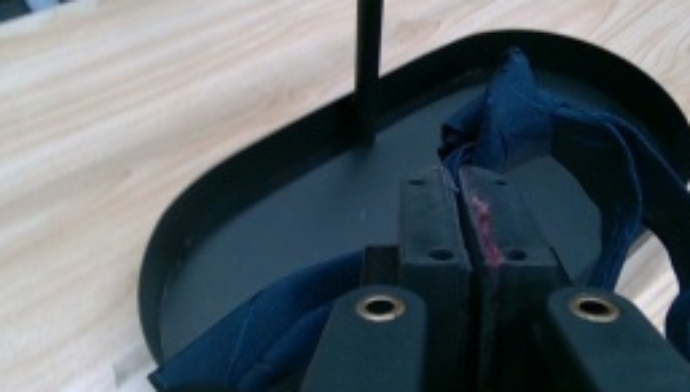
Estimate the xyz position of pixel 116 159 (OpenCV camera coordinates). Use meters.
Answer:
(-0.121, -0.020, 0.323)

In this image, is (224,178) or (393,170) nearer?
(224,178)

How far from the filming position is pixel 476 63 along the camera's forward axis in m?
0.359

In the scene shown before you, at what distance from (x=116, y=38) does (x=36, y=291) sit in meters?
0.190

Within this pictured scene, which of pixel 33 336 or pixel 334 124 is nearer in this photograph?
pixel 33 336

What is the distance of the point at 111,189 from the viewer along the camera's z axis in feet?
1.017

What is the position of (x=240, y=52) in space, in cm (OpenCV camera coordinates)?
(-6.7, -9.4, 38.4)

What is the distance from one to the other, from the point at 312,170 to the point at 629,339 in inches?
10.11

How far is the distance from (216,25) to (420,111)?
0.159 meters

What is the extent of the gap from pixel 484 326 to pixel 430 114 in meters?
0.272

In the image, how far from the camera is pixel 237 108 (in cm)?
34.9

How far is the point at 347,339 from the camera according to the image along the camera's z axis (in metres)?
0.066

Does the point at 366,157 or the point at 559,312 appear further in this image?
the point at 366,157

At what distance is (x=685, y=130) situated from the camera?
0.298 metres

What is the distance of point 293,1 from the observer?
42.3 cm

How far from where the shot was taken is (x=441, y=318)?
7.9 centimetres

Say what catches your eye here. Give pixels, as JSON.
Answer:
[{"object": "dark blue cloth", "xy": [575, 149]}]

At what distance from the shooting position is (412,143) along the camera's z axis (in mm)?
326
